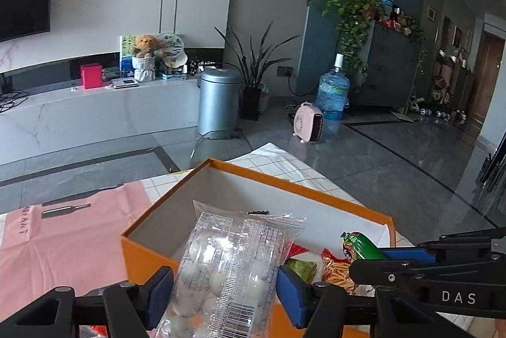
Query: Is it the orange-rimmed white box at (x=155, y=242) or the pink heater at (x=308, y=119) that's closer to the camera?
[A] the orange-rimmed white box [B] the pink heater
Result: A
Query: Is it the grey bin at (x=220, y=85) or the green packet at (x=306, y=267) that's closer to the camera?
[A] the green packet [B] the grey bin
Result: A
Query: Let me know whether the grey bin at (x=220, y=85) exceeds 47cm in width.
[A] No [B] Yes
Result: A
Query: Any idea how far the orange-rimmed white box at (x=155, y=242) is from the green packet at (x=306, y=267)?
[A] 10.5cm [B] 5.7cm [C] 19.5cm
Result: C
